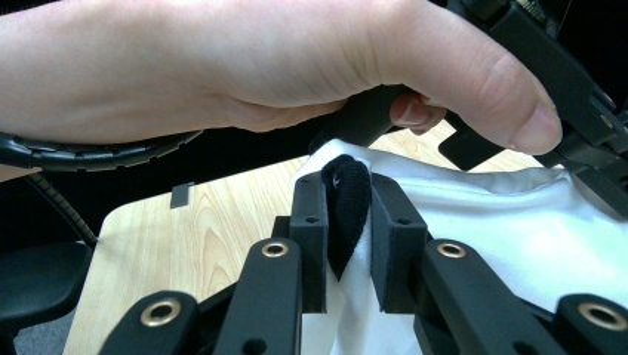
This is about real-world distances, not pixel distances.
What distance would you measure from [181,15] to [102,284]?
1.012 feet

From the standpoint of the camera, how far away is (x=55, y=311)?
0.940ft

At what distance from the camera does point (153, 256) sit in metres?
0.33

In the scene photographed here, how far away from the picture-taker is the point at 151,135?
117 mm

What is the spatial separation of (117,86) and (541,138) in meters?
0.13

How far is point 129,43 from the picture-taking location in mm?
91

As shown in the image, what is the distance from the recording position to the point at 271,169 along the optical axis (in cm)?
44.1

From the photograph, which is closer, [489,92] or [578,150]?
[489,92]

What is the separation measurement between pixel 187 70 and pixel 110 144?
49mm

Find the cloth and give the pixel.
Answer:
[480,237]

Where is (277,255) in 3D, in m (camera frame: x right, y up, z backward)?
(-0.007, -0.016, -0.066)

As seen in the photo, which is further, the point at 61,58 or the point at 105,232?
the point at 105,232

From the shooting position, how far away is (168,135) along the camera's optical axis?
12.0 cm

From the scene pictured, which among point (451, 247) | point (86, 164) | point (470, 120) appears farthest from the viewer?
point (86, 164)

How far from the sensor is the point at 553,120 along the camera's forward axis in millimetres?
91

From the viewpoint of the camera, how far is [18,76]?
0.315 feet

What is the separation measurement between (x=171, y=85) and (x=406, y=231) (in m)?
0.08

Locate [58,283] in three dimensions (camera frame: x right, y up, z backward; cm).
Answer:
(-24.2, -10.1, -30.3)
